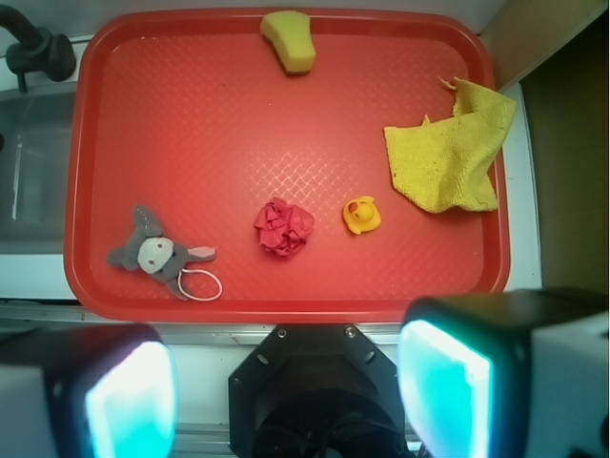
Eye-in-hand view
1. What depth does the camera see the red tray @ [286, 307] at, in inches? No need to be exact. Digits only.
11
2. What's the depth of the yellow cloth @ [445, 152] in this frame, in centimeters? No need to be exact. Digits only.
30
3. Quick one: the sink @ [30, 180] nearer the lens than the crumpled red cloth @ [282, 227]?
No.
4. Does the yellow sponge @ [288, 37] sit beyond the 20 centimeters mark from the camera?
Yes.
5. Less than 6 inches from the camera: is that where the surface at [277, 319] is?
No.
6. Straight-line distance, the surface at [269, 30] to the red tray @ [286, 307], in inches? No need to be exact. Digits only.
11
